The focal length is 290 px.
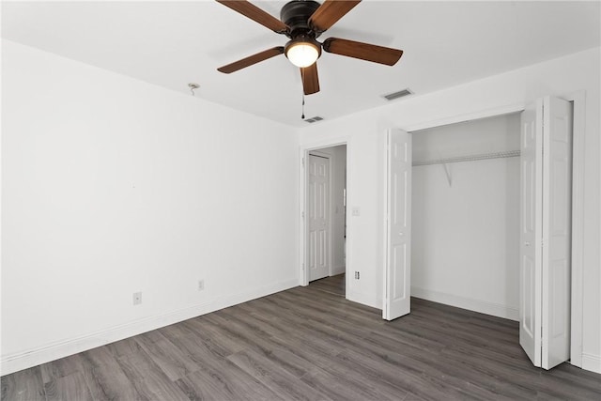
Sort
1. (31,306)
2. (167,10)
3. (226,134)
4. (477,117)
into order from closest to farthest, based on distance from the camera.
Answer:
1. (167,10)
2. (31,306)
3. (477,117)
4. (226,134)

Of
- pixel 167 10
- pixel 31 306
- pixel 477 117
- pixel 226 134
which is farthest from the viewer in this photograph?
pixel 226 134

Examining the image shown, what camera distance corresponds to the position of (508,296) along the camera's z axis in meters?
3.41

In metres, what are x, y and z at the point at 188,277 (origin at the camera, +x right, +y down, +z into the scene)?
(-1.32, 0.90, 3.40)

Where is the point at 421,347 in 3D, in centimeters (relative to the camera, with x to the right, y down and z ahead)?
(113, 137, 272)

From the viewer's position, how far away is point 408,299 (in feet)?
11.5

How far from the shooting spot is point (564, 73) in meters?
2.51

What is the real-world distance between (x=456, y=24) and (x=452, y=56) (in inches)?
19.6

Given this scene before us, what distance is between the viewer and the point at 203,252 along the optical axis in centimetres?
354

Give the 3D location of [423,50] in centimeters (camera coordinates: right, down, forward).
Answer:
(102, -125, 242)

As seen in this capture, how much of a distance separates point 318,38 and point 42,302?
3145 millimetres

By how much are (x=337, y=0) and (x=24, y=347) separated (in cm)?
340

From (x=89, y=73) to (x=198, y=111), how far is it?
1.09 metres

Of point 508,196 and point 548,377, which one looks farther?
point 508,196

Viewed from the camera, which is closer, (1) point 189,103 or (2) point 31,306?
(2) point 31,306

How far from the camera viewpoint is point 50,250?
8.17 ft

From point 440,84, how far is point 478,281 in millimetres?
2443

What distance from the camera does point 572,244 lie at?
2412 mm

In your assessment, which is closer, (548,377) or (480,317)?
(548,377)

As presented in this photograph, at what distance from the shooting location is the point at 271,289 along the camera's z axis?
430 cm

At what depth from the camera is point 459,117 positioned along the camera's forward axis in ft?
10.2

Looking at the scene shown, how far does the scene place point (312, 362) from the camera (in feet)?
8.09

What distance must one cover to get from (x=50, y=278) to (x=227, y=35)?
8.25 ft
